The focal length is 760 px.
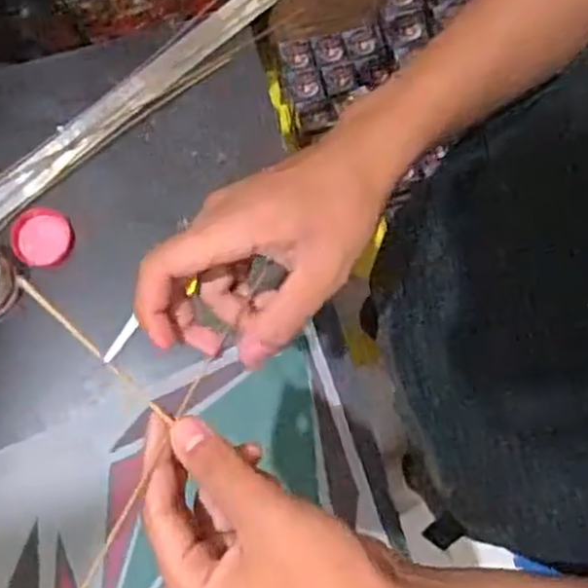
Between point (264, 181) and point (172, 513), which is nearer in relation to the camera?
point (172, 513)

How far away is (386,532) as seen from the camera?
0.652m

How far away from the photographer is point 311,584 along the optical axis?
0.331m

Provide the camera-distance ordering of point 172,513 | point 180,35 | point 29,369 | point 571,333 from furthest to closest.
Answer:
point 180,35 > point 29,369 > point 571,333 > point 172,513

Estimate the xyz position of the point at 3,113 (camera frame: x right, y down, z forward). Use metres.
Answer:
(-0.279, -0.173, 0.715)

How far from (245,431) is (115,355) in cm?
13.4

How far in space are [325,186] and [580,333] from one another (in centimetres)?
16.8

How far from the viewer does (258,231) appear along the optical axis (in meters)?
0.375

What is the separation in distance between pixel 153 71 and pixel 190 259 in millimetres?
405

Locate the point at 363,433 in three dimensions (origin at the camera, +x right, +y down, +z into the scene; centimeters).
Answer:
(6.0, 12.2, 66.5)

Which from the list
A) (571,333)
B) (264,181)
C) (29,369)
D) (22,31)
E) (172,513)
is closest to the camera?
(172,513)

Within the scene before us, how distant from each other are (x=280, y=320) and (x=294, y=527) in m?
0.103

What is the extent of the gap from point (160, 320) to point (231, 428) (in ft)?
0.923

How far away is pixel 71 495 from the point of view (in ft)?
2.116

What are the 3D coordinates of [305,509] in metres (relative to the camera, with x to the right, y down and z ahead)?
(0.005, 0.098, 0.345)

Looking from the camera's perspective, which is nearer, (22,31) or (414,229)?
(414,229)

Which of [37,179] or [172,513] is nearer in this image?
[172,513]

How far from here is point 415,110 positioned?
401mm

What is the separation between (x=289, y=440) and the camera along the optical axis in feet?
2.134

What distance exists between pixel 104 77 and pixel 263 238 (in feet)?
1.458

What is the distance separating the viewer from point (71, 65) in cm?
73.7

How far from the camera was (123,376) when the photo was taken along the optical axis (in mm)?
664

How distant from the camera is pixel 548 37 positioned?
402 mm
